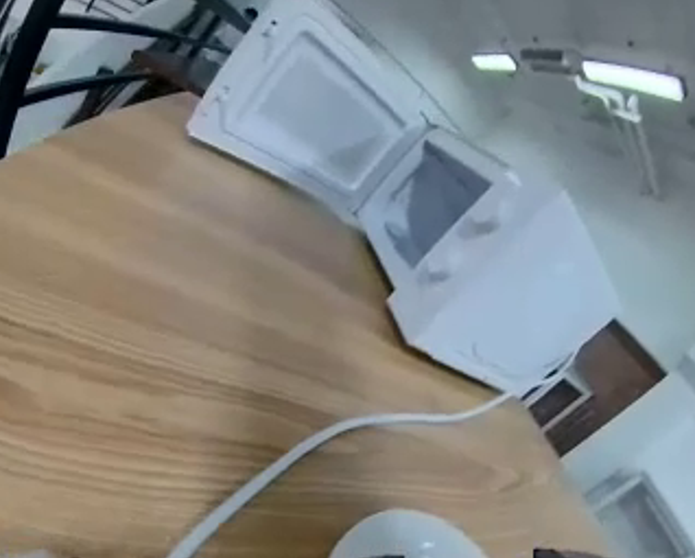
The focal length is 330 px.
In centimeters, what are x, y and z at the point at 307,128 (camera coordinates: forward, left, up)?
(58.4, 7.4, 25.0)

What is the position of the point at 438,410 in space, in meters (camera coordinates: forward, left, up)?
(0.329, -0.094, -0.140)

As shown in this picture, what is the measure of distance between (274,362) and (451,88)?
701.7 centimetres

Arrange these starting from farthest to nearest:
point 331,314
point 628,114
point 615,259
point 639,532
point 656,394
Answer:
point 615,259
point 628,114
point 656,394
point 639,532
point 331,314

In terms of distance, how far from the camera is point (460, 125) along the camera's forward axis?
6299mm

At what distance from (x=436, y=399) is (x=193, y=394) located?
10.18 inches

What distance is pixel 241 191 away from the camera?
1.610 ft

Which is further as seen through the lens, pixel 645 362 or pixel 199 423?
pixel 645 362

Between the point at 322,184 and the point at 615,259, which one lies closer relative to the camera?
the point at 322,184

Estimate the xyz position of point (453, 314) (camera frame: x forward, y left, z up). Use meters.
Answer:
(0.359, -0.116, -0.036)

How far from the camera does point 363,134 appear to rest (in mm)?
634

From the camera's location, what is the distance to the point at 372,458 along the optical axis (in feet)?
0.706

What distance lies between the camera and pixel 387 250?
574 mm

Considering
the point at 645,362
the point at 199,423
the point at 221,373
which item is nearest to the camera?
the point at 199,423

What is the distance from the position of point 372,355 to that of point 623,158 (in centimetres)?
487.3

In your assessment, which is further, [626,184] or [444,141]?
[626,184]

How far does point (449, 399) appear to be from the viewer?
36.7 cm

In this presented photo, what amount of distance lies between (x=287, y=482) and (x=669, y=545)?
9.887ft

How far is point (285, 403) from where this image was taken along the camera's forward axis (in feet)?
0.722

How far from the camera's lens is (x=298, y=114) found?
1.839ft

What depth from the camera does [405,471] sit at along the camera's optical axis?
22.1 cm

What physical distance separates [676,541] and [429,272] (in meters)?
2.633

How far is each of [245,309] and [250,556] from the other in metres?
0.191
